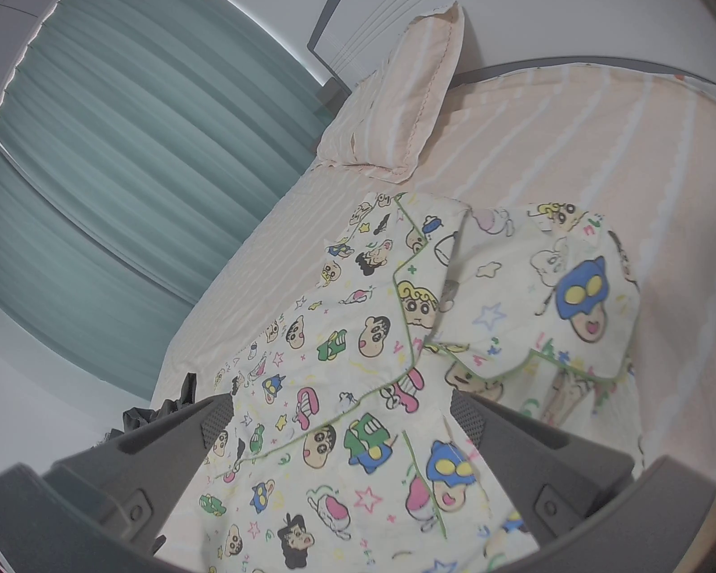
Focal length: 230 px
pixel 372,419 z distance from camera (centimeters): 19.1
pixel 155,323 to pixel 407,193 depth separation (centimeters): 124.3
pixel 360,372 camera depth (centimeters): 22.7
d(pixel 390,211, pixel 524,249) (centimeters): 21.6
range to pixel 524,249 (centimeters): 18.2
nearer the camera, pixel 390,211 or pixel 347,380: pixel 347,380
